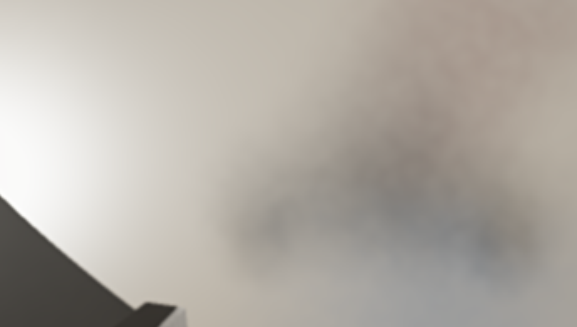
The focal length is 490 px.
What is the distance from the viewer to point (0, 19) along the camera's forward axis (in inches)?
5.98

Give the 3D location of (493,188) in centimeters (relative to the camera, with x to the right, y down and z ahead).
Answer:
(5.7, 0.7, 12.8)

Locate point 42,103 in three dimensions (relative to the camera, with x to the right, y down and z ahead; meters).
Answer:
(-0.084, -0.019, 0.152)

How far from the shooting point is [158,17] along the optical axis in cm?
14.0

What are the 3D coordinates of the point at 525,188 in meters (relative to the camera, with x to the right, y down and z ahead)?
(0.066, 0.008, 0.127)

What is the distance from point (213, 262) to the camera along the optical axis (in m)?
0.148

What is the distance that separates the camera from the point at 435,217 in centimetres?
13.3

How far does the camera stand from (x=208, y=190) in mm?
145

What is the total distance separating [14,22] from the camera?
0.151 metres

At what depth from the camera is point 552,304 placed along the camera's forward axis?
0.130 meters

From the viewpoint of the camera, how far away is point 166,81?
5.60 inches

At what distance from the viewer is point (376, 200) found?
0.444 ft
